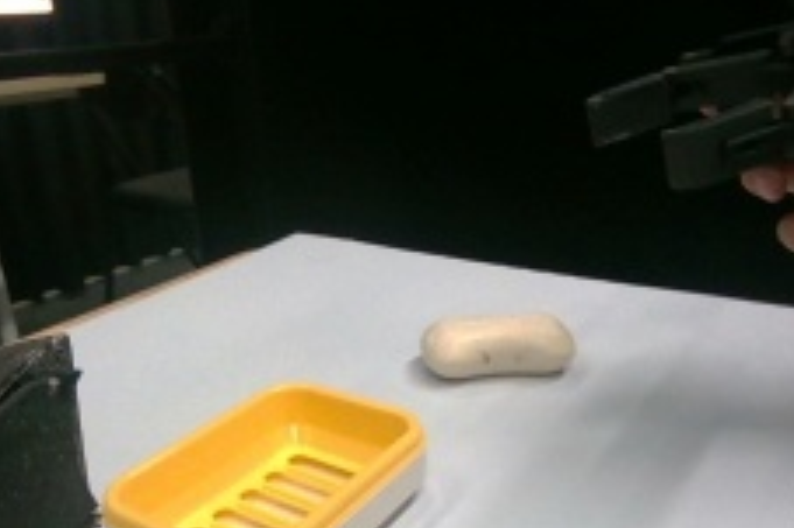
The real-world width of the cream-white waisted soap bar at (508, 344) is close to 1.3 in.
The straight-line distance between the cream-white waisted soap bar at (508, 344) and the yellow rectangular plastic soap dish at (239, 515) is 7.9 in.
The length of the cream-white waisted soap bar at (508, 344) is about 3.6 in.
Comparing how far the cream-white waisted soap bar at (508, 344) and the yellow rectangular plastic soap dish at (239, 515) are from the camera, the nearer is the yellow rectangular plastic soap dish.
